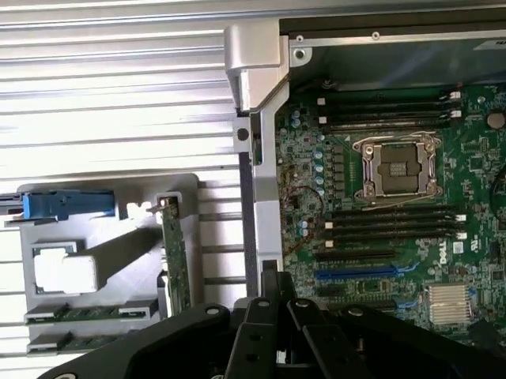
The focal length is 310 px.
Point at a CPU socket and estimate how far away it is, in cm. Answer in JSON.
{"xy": [399, 163], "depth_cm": 35.5}
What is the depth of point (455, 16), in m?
0.201
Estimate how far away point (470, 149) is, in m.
0.354
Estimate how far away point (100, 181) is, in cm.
37.5
